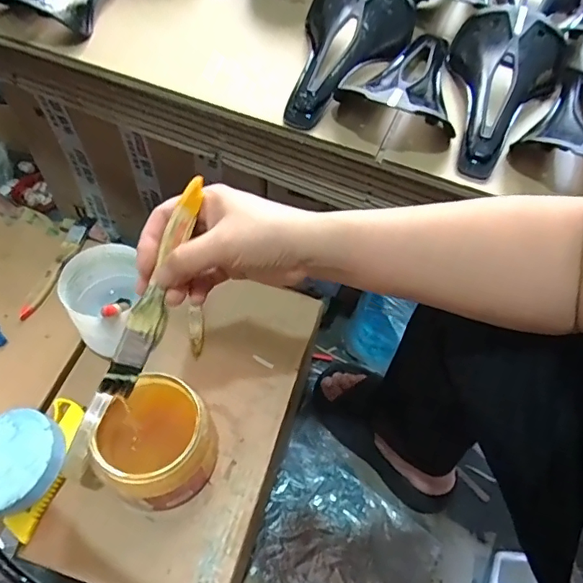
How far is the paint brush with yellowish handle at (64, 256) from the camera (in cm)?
63.7
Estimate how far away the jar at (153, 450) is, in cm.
48.3
